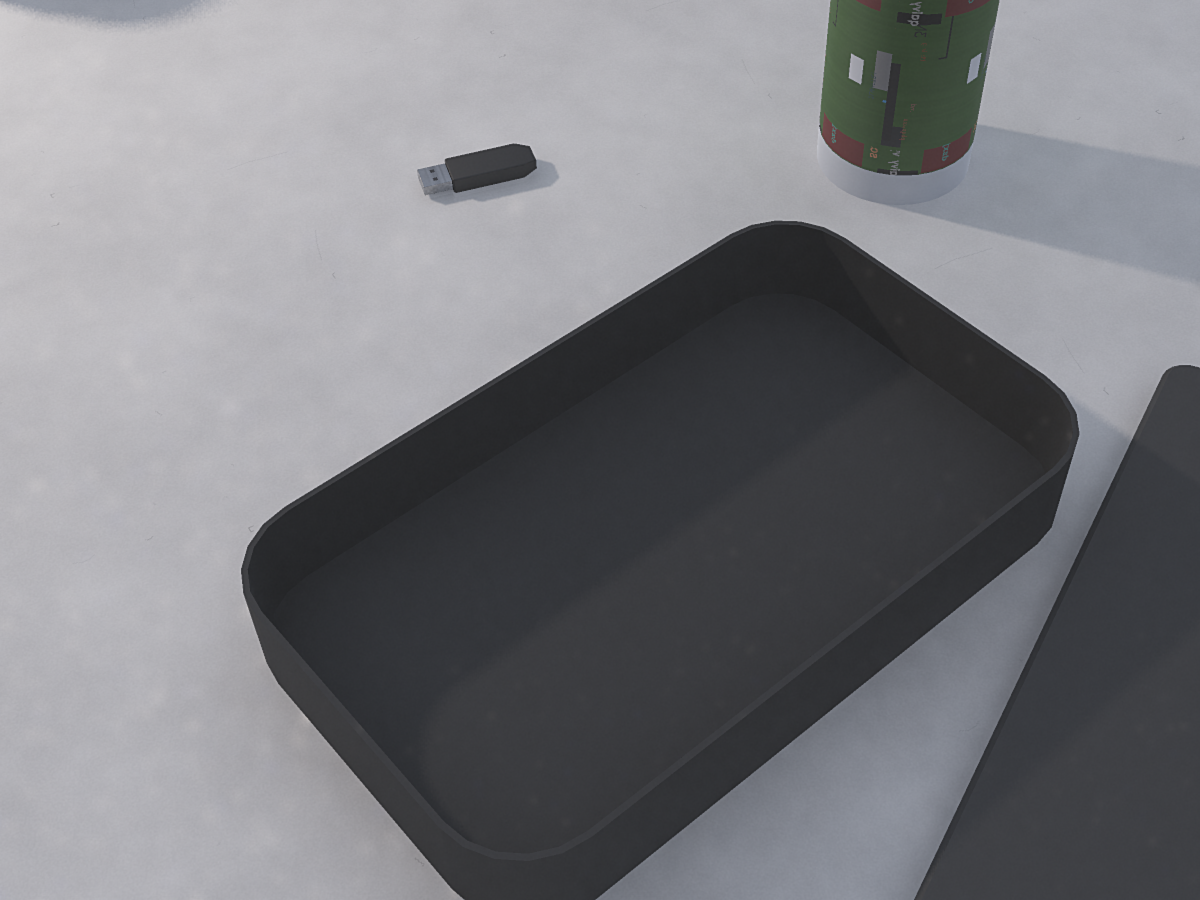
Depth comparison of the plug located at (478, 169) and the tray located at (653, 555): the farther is the plug.
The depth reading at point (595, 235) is 632 mm.
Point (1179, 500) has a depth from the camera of 521 mm.
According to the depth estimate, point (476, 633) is 506 mm from the camera.
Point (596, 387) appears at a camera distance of 571 mm.
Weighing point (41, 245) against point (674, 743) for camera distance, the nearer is point (674, 743).
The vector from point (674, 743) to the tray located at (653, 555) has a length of 70 mm.
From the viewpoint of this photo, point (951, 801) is 466 mm away.
